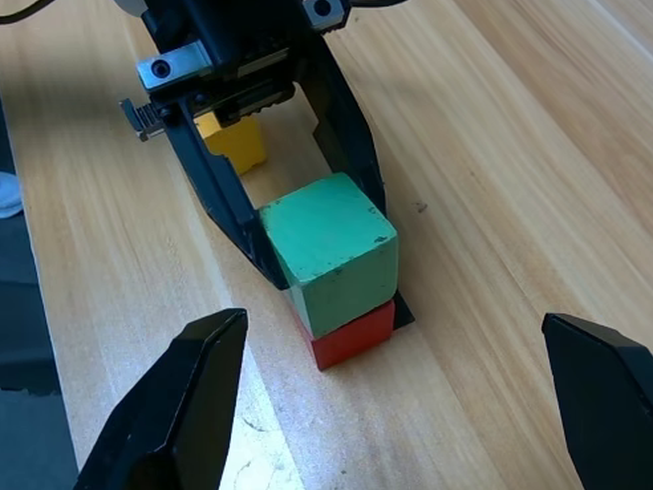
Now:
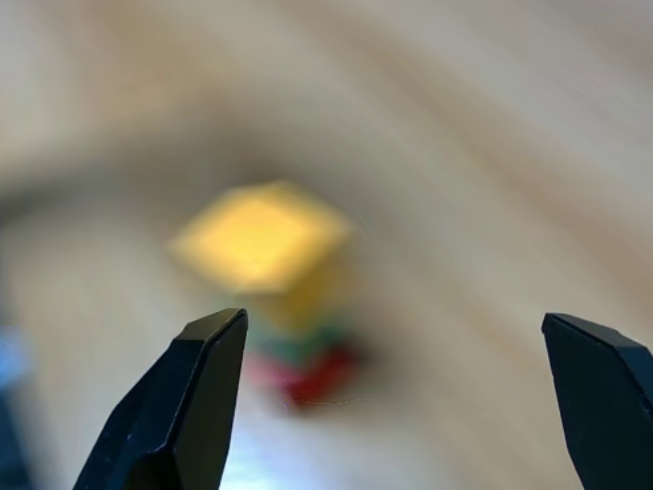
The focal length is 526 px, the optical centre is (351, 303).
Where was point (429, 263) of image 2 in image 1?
[474, 213]
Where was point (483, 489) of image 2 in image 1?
[505, 464]
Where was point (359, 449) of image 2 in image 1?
[377, 405]
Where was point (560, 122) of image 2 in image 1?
[638, 72]
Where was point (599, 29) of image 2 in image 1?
out of view
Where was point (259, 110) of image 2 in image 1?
hidden
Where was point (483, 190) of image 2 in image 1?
[543, 139]
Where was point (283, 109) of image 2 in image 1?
hidden
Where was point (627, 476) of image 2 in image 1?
on the gripper
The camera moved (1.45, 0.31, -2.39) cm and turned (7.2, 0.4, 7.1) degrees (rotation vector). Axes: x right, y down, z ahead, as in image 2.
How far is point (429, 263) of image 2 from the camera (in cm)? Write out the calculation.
Match in image 1: (474, 213)
Lens distortion: small
Corrected for the turn = (474, 213) rotated by (-7.2, -0.4, -7.1) degrees = (461, 266)
Disparity in x = 461 - 429 = 32 px
Pixels from centre = 461 - 351 = 110 px
Depth = (focal length * move right - pixels from centre * move ahead) / disparity = (526 * 1.45 - 110 * (-2.39)) / 32 = (762.7 - (-262.9)) / 32 = 1025.6 / 32 = 32.0 cm
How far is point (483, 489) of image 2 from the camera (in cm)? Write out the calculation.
Match in image 1: (505, 464)
Lens distortion: small
Corrected for the turn = (505, 464) rotated by (-7.2, -0.4, -7.1) degrees = (532, 518)
Disparity in x = 532 - 483 = 49 px
Pixels from centre = 532 - 351 = 181 px
Depth = (focal length * move right - pixels from centre * move ahead) / disparity = (526 * 1.45 - 181 * (-2.39)) / 49 = (762.7 - (-432.59)) / 49 = 1195.29 / 49 = 24.4 cm
